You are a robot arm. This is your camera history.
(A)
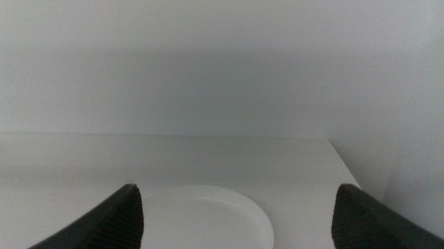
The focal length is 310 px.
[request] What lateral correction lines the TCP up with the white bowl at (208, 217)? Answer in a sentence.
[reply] To line the gripper up with the white bowl at (208, 217), it needs to move 2.5 centimetres left.
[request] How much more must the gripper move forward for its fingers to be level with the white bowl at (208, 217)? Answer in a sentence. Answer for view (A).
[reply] The remaining forward travel before the fingers are even with the white bowl at (208, 217) is 25.2 centimetres.
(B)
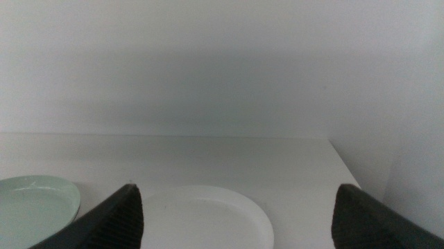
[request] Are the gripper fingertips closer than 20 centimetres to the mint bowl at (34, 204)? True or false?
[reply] False
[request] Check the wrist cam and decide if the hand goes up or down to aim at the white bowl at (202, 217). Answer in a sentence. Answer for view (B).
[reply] Seen from the hand camera, aiming at the white bowl at (202, 217) calls for a shift down.
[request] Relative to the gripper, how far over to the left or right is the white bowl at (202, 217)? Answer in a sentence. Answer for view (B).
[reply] Measured sideways from the fingers, the position of the white bowl at (202, 217) is 3.2 centimetres left.
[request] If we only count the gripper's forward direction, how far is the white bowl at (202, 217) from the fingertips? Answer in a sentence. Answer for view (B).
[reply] The approach-axis offset between the TCP and the white bowl at (202, 217) is 25.2 centimetres.
